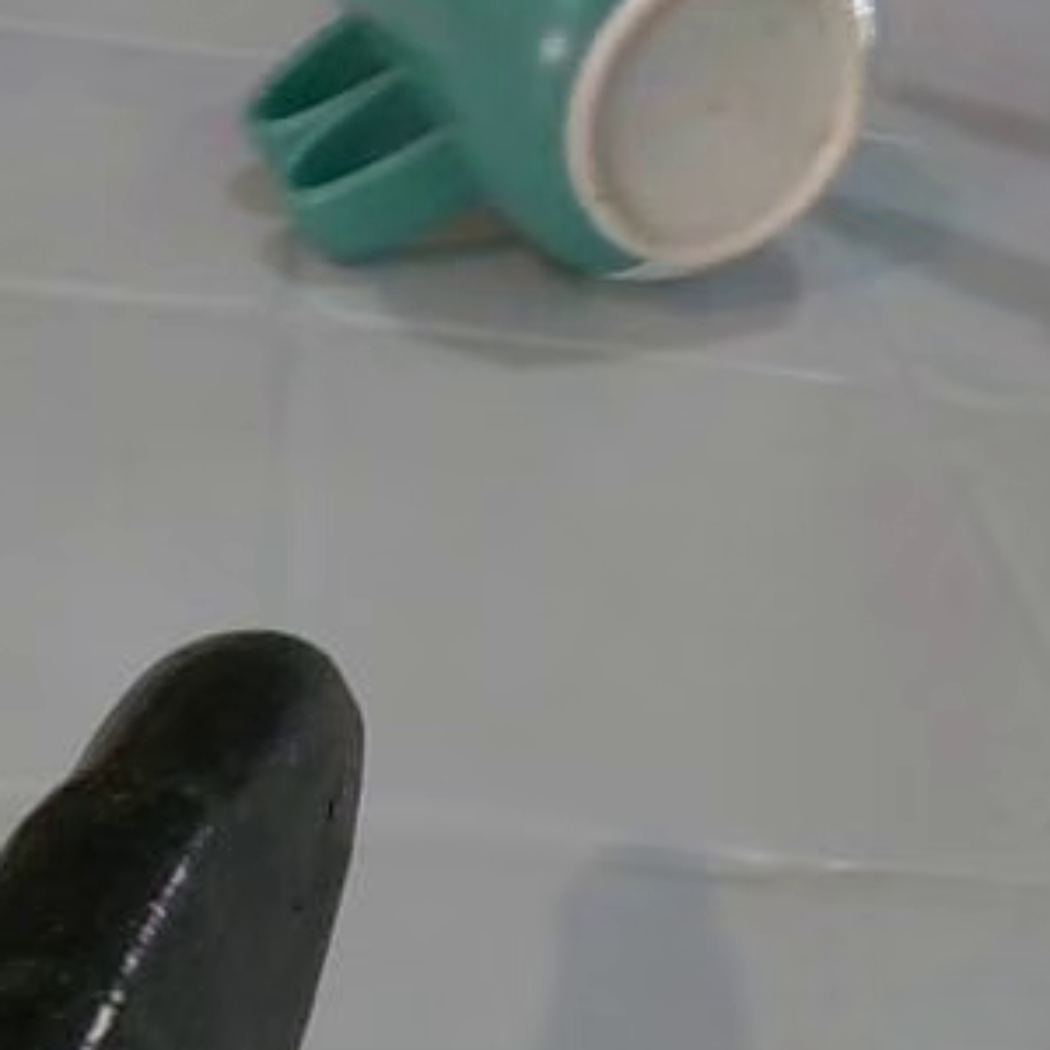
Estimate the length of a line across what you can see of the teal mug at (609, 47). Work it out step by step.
Real span ≈ 10.9 cm
Edges: (302, 47), (869, 47)
Apparent span = 869 - 302 = 567 px
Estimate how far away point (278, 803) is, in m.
0.084
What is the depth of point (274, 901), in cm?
8.3
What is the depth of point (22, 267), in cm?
24.7
